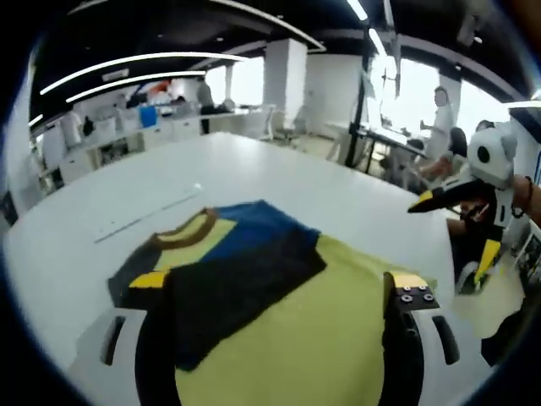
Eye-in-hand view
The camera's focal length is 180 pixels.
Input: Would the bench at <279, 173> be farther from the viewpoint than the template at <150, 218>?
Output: yes
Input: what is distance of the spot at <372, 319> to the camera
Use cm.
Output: 16.0 centimetres
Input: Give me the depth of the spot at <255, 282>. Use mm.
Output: 207 millimetres
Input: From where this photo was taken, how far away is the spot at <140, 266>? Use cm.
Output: 19.5 centimetres
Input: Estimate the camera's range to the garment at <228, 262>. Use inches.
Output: 9.1 inches
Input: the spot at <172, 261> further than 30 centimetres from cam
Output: no
